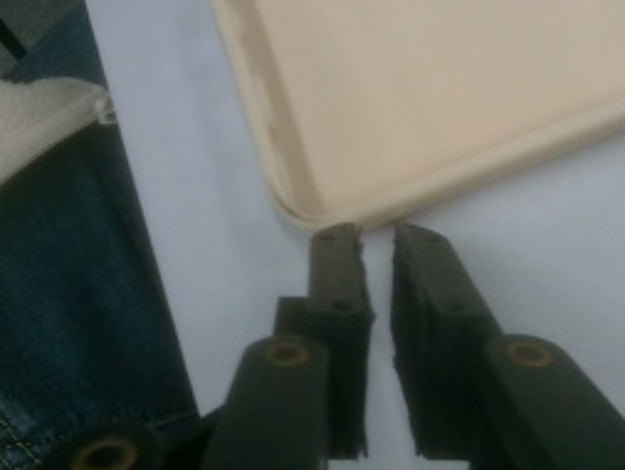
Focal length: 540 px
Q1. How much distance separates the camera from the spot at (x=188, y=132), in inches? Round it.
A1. Roughly 6 in from the viewpoint.

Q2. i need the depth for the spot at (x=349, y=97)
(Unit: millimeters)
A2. Close to 128 mm.

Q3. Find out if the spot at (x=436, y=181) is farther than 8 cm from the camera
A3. Yes.

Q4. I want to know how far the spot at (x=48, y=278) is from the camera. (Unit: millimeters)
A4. Estimated at 193 mm.

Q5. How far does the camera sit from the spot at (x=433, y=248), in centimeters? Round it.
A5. 9 cm from the camera.

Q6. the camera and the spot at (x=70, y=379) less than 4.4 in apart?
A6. No.

